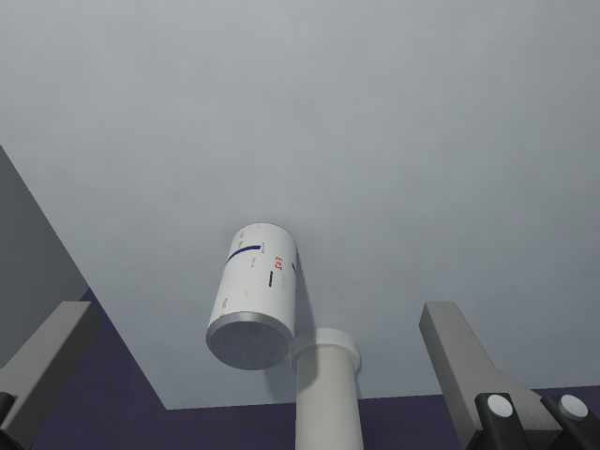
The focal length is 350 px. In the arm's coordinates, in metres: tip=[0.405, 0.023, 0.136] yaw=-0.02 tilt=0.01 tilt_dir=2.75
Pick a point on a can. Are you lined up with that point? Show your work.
Can: pixel (256, 300)
Where the gripper would land: (287, 109)
Gap right in the image: about -0.020 m
Gap up in the image: about -0.107 m
Image right, in the arm's axes = (cos(yaw), sin(yaw)) = (cos(-0.02), sin(-0.02)) = (1.000, -0.020)
Image up, in the arm's axes = (-sin(yaw), cos(yaw)) = (0.020, 1.000)
Move = gap right * image right + gap up * image up = -0.020 * (1.000, -0.020) + (-0.107) * (0.020, 1.000) = (-0.022, -0.107) m
Goal = tip + move = (0.405, 0.023) + (-0.022, -0.107) = (0.383, -0.084) m
Length of the move = sqrt((-0.022)^2 + (-0.107)^2) = 0.109 m
Lined up (within 0.02 m)? 0.109 >= 0.02, so no
